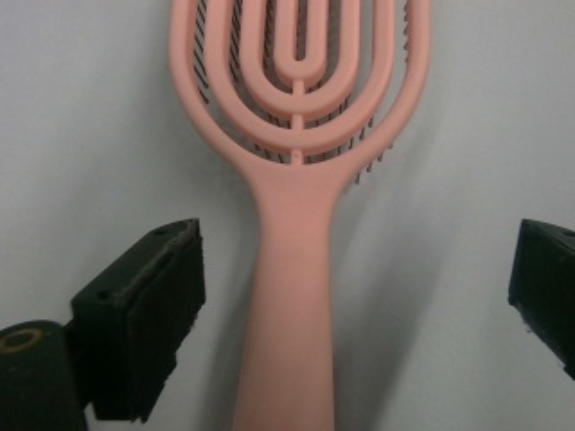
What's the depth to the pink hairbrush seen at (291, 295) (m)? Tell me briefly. The pink hairbrush seen at (291, 295) appears at a camera distance of 0.101 m.
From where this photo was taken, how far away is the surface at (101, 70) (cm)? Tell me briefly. The surface at (101, 70) appears at a camera distance of 14.9 cm.
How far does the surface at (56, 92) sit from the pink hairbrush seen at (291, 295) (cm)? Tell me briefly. distance from the pink hairbrush seen at (291, 295) to the surface at (56, 92) is roughly 11.6 cm
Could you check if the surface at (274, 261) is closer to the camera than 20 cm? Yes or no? yes
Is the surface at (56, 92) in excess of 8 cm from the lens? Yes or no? yes
